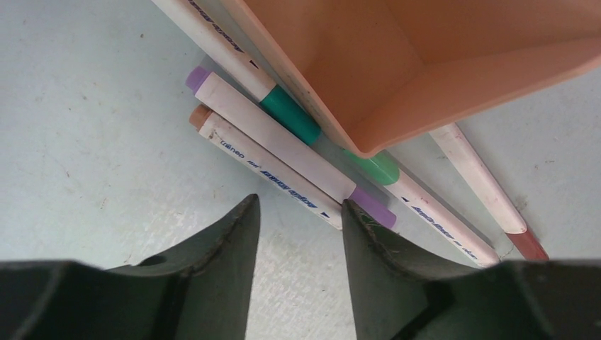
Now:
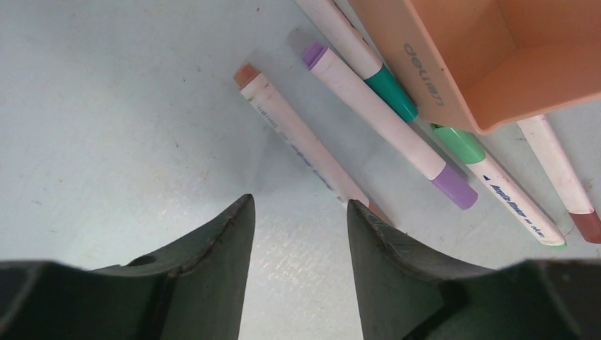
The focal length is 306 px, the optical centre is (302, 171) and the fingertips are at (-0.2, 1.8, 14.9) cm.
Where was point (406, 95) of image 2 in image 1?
[305, 117]
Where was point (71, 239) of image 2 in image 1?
out of view
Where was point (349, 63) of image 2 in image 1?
[241, 87]
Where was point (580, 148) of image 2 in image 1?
[508, 164]
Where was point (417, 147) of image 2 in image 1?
[320, 169]
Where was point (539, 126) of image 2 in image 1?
[455, 144]
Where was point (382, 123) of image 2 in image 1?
[278, 146]
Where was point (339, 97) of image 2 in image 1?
[230, 122]
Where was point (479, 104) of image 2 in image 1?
[369, 125]
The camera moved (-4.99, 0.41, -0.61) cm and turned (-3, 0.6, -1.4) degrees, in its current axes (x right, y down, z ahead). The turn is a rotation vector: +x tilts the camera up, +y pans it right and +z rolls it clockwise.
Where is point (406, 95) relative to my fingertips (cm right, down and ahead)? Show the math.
Same point in image 1: (305, 117)
Lens distortion: small
With the camera's turn undone = (305, 117) rotated by (3, -0.6, 1.4) degrees = (303, 100)
Parallax in x = 303 - 406 = -103 px
Pixels from centre = 303 - 302 = 1 px
Depth = (focal length · move right - pixels from centre · move ahead) / parallax = (306 · (-4.99) - 1 · (-0.61)) / (-103) = (-1526.94 - (-0.61)) / (-103) = -1526.33 / (-103) = 14.8 cm
Right of the camera = (x - centre x) · depth / focal length = (406 - 302) · 14.8 / 306 = 5.0 cm
Down from the camera = (y - centre y) · depth / focal length = (95 - 171) · 14.8 / 306 = -3.7 cm
Offset = (right, down, depth) - fingertips = (5.0, -3.7, 14.8) - (-0.2, 1.8, 14.9) = (5.2, -5.5, -0.1) cm
If I closed now, would that point be between the fingertips? no
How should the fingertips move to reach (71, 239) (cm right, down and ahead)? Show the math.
Same point in image 1: out of view, so can't triangulate
Depth ≈ 14.8 cm
Right of the camera ≈ -11.3 cm
Down from the camera ≈ 3.4 cm
Offset = (right, down, depth) - fingertips = (-11.3, 3.4, 14.8) - (-0.2, 1.8, 14.9) = (-11.1, 1.6, -0.1) cm
If I closed now, would that point be between the fingertips? no
